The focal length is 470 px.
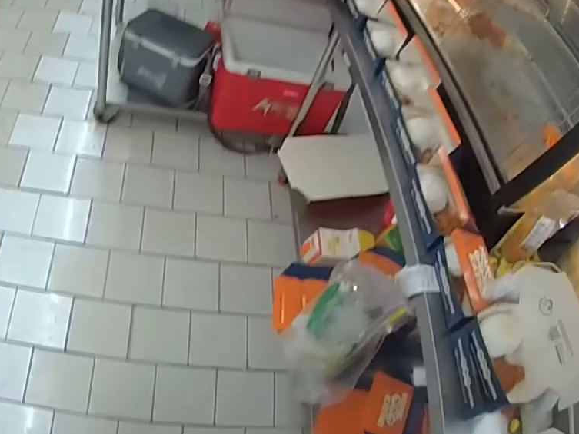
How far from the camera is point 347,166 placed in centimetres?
192.3

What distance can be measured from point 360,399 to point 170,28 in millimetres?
1340

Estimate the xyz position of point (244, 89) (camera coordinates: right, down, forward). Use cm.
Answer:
(-16.4, -48.2, 175.1)

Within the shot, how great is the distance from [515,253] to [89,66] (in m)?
1.869

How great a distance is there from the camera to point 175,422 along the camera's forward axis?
137.4 cm

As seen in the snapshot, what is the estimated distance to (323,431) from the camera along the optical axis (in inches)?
45.53

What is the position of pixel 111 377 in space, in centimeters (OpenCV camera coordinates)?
(-53.1, 52.7, 137.3)

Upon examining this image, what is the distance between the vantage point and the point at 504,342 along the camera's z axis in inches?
32.10

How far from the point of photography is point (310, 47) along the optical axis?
1.675 m

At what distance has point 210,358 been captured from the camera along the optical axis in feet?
5.004

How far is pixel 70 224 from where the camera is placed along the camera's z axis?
1.563m

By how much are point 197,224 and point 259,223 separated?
24.2 centimetres

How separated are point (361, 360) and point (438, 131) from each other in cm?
57.9

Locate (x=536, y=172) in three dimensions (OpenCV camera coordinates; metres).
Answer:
(0.538, -0.071, 0.909)

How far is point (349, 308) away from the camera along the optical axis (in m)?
1.189

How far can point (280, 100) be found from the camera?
1.861m
